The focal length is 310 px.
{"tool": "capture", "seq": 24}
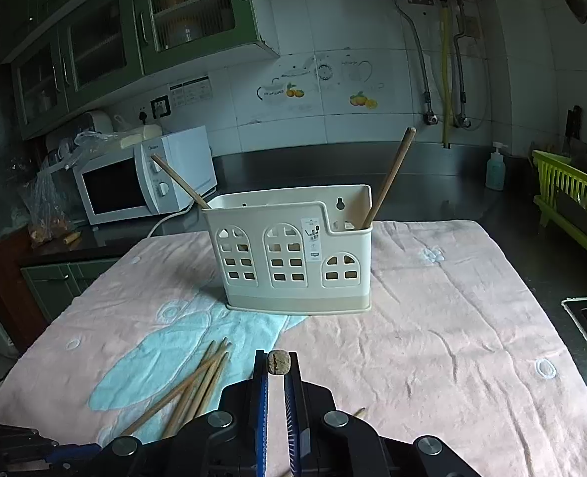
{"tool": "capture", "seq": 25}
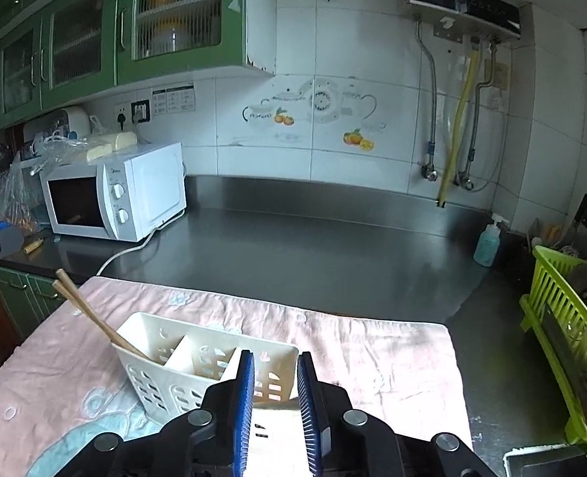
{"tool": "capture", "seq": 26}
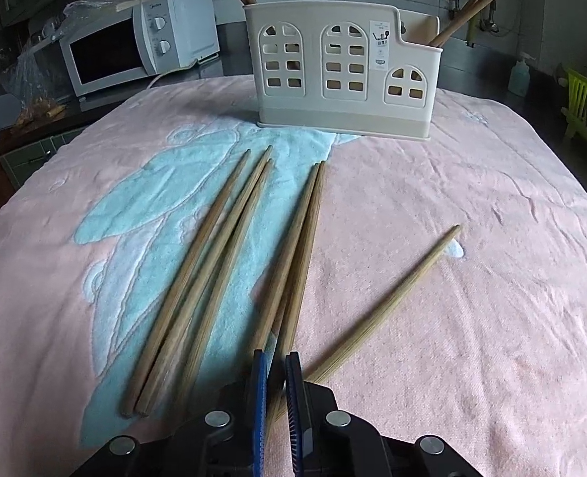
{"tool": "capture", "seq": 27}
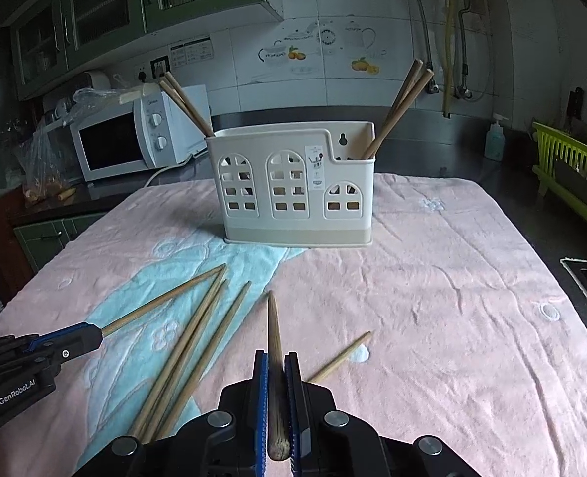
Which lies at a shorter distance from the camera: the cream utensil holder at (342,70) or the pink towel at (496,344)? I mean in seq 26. The pink towel is in front.
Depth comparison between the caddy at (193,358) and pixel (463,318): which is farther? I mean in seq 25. Pixel (463,318) is more distant.
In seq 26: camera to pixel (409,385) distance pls Its depth is about 4.9 in.
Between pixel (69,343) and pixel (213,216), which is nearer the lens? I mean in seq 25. Going with pixel (69,343).
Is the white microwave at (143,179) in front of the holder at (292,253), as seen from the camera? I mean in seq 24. No
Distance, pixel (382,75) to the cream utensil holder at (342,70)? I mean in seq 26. roughly 1.5 in
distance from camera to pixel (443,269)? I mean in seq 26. About 6.9 in.
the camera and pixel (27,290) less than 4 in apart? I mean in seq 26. No
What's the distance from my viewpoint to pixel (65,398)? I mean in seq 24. It's about 10.1 in away.
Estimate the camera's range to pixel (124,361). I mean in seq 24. Close to 12.5 in.
